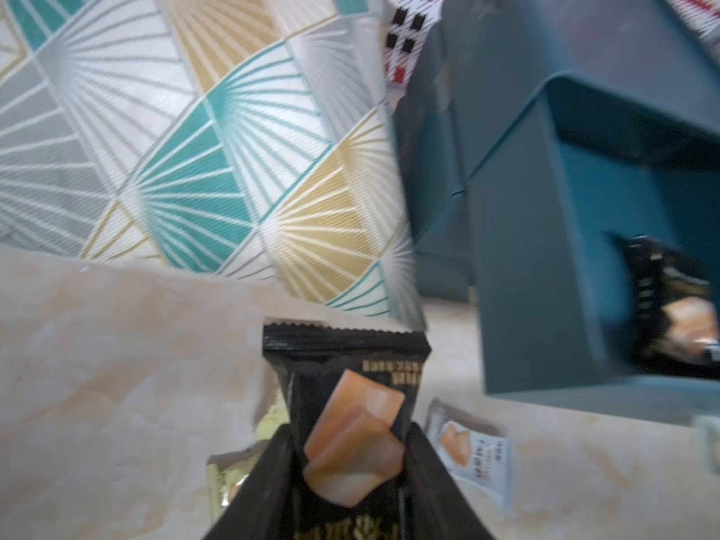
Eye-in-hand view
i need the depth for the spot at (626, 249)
21.5 centimeters.
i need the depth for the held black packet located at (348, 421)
7.9 centimeters.
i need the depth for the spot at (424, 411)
28.6 centimeters.
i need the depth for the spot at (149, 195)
17.2 centimeters.
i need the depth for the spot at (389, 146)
24.4 centimeters.
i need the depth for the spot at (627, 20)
21.2 centimeters.
